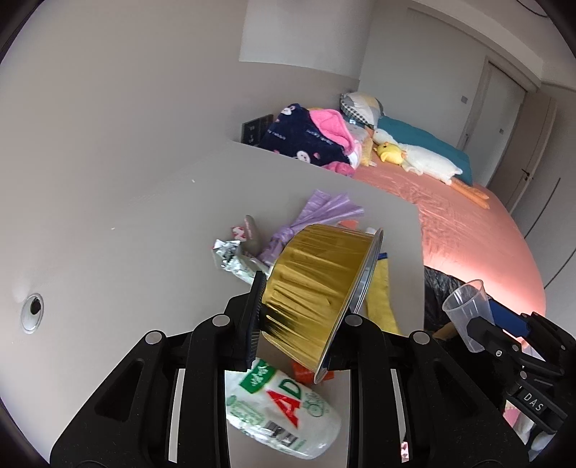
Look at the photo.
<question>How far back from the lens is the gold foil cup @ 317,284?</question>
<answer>85 mm</answer>
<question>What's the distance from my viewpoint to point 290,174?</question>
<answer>446 mm</answer>
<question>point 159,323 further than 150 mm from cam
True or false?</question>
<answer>true</answer>
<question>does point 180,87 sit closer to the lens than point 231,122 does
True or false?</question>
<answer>true</answer>
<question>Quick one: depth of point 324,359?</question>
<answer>71 mm</answer>
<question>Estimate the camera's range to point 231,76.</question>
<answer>410 mm</answer>
